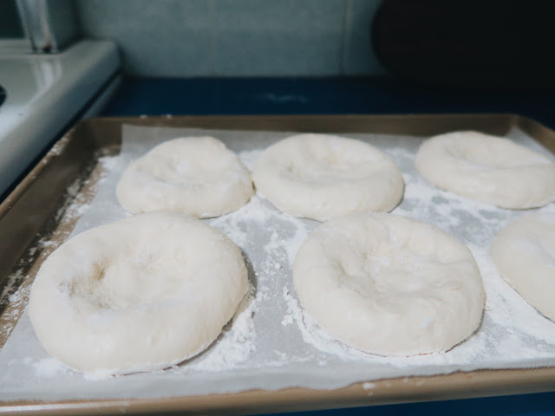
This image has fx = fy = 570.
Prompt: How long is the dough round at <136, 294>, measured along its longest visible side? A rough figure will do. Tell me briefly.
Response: Around 0.11 m long.

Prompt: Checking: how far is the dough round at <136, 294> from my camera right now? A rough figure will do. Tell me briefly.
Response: 0.29 m or so.

